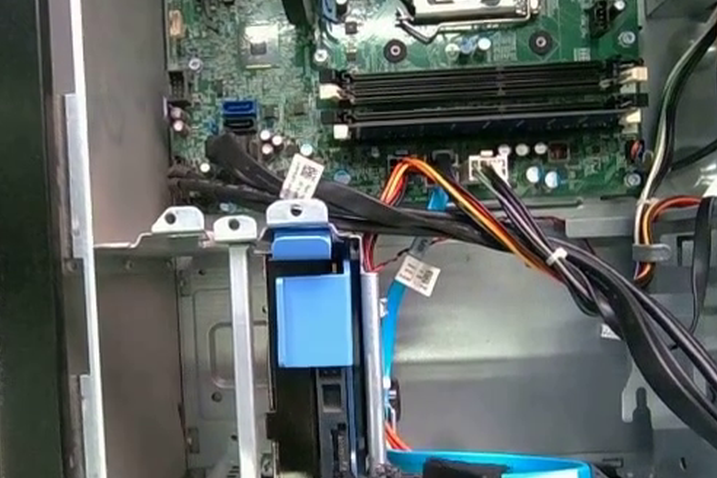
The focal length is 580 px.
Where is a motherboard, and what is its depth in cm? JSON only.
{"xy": [357, 45], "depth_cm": 29.9}
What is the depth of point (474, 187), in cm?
29.5
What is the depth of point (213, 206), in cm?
30.1
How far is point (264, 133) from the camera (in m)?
0.29
